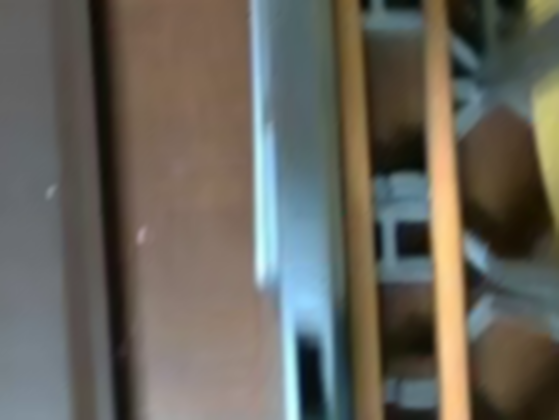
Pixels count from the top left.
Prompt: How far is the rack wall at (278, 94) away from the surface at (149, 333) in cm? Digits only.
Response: 11.9

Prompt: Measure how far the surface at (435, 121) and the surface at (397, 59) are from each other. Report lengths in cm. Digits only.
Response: 2.1

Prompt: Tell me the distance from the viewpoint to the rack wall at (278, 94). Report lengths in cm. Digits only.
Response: 17.3

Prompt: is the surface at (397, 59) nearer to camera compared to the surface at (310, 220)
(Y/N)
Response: N

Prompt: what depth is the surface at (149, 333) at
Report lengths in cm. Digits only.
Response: 27.0

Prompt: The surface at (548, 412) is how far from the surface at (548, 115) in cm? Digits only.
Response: 8.1

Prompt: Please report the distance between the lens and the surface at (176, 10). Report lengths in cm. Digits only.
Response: 27.2

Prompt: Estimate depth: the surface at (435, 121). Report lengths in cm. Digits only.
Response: 25.3

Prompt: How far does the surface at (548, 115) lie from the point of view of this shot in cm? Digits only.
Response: 23.7

